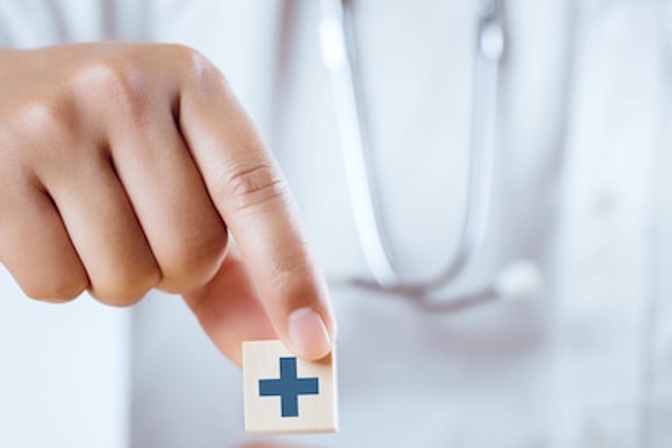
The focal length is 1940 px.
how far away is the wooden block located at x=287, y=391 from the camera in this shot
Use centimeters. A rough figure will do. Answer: 52 cm.
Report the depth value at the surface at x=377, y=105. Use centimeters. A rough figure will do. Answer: 82 cm.
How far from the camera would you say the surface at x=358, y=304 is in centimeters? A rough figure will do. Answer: 80 cm.
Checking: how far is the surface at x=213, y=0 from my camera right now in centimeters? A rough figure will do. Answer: 84 cm.
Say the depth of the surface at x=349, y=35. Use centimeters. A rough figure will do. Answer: 82 cm.
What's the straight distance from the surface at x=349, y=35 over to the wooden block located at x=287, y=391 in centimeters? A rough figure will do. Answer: 33 cm.
